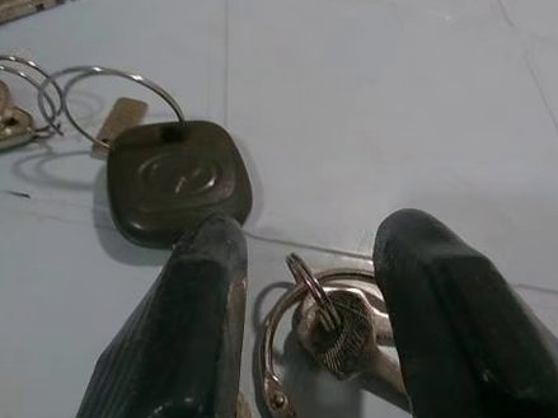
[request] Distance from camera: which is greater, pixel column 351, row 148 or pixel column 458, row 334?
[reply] I think pixel column 351, row 148.
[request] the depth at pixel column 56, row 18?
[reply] 151 millimetres.
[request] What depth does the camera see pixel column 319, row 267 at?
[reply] The depth is 124 millimetres.
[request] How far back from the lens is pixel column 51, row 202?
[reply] Maybe 120 millimetres.
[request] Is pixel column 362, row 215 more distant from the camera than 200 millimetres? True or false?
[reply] false
